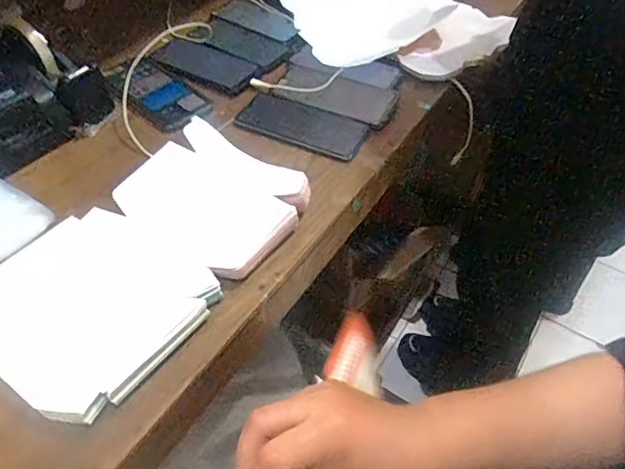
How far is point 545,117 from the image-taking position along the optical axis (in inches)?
27.19

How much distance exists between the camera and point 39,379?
0.412m

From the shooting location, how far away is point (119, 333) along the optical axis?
1.481ft

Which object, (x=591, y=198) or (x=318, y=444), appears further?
(x=591, y=198)

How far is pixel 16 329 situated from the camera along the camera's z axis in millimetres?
445

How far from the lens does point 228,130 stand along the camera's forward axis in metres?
0.657

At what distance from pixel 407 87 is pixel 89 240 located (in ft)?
1.481

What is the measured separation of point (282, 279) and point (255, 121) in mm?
249

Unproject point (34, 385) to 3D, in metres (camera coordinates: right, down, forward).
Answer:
(-0.220, 0.119, 0.407)

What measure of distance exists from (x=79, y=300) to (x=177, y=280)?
0.089 m

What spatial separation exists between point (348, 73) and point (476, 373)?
0.785 meters

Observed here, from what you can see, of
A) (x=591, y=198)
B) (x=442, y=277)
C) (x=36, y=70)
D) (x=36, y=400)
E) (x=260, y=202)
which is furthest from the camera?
(x=442, y=277)

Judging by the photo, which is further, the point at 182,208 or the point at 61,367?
the point at 182,208

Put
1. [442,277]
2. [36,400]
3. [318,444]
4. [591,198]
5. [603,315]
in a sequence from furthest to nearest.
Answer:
[603,315], [442,277], [591,198], [36,400], [318,444]

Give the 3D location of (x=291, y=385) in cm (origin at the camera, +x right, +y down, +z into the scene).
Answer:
(-3.5, 25.2, 86.1)

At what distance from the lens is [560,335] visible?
1.350 metres

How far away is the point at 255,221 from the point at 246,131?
0.574 ft

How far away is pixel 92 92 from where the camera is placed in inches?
25.92

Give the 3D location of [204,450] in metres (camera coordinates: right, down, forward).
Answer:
(-0.167, 0.332, 0.795)

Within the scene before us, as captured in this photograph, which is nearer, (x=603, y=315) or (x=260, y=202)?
(x=260, y=202)

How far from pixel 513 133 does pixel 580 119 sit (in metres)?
0.098

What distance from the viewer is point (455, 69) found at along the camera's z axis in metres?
0.746

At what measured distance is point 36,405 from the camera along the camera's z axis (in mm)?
396
